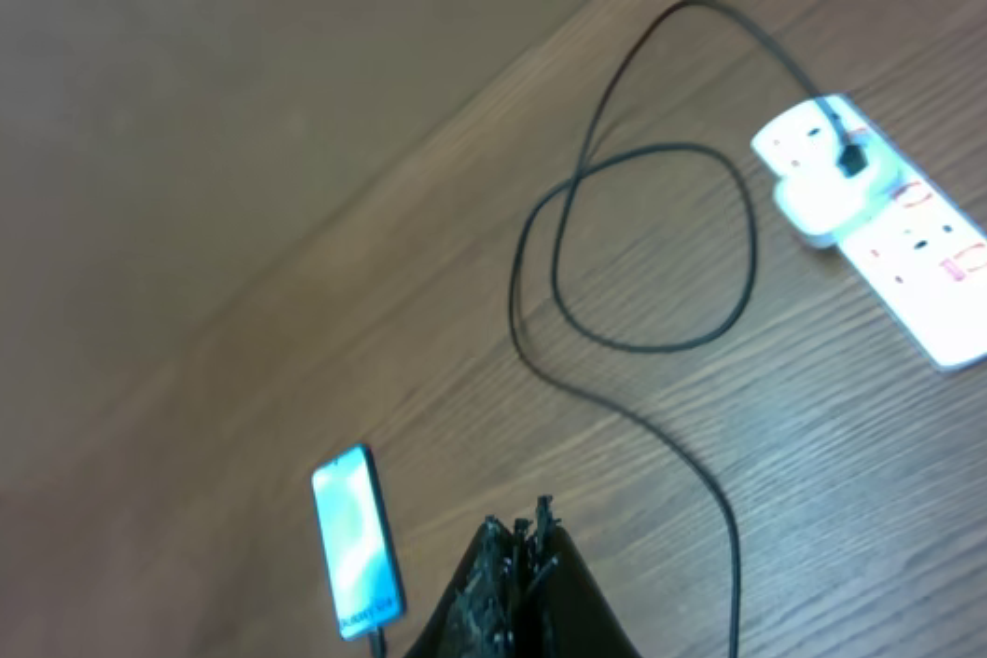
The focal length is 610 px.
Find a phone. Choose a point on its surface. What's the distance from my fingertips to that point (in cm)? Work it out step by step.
Where the fingertips would meet: pixel (534, 555), depth ≈ 9.5 cm
Phone: pixel (357, 539), depth ≈ 54.9 cm
Ahead = object depth - fingertip depth = 54.9 - 9.5 = 45.4 cm
Right of the fingertips ≈ -16.2 cm
Down from the fingertips ≈ 15.3 cm
Distance = sqrt(ahead^2 + right^2 + down^2) = sqrt(45.4^2 + (-16.2)^2 + 15.3^2) = 50.6 cm
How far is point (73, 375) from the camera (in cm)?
76.6
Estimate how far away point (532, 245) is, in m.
0.55
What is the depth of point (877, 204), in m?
0.37
